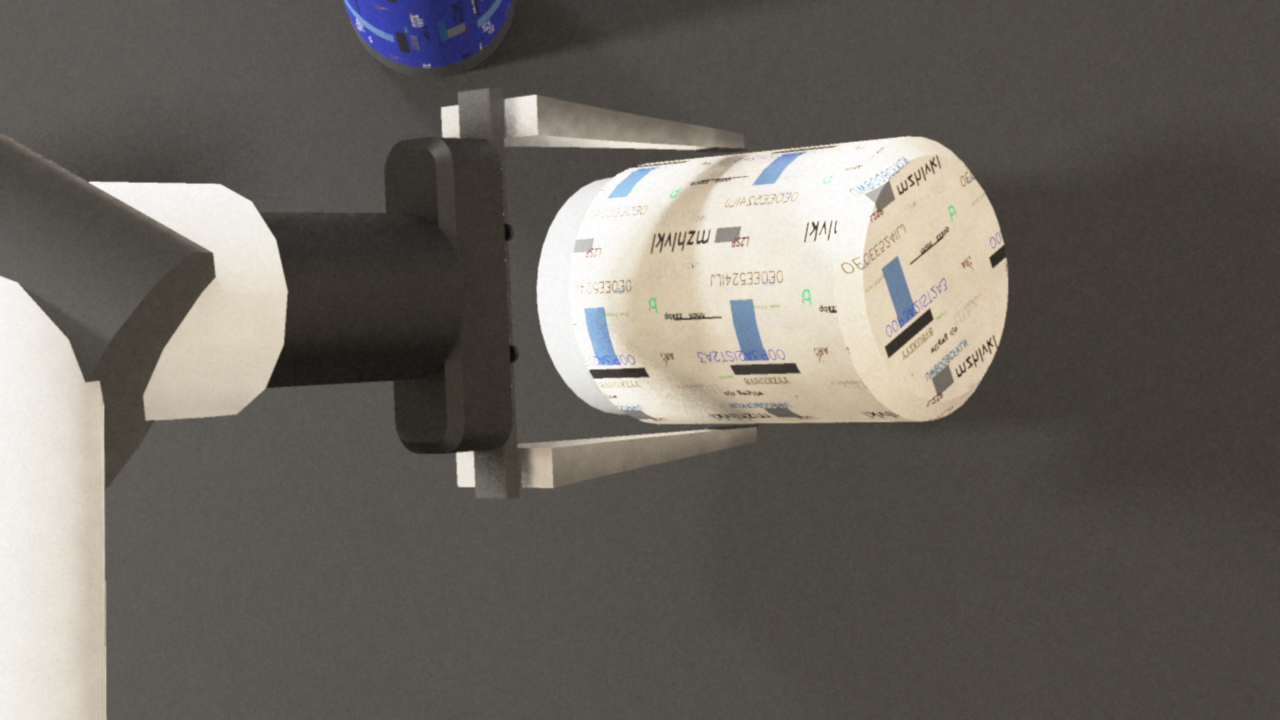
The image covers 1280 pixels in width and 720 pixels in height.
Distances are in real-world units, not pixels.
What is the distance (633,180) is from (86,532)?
335mm

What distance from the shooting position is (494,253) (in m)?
0.710

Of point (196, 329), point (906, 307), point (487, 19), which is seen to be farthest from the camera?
point (487, 19)

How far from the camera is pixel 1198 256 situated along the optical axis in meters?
0.947

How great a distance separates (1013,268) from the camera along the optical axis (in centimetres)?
94.5

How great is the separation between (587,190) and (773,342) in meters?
0.109

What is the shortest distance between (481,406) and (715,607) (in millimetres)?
242

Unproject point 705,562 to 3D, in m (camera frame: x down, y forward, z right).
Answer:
(0.073, 0.926, 0.024)

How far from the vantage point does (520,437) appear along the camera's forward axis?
3.061 ft

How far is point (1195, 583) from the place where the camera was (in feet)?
3.038

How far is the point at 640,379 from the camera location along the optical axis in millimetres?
812

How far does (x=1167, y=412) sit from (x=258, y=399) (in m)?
0.331

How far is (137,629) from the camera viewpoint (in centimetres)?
92.0

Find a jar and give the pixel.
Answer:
[778, 286]

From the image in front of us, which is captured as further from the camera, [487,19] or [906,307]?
[487,19]

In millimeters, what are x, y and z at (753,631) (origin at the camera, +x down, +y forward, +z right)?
(97, 922, 41)

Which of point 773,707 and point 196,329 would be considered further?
point 773,707

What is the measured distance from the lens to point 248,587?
3.027 feet
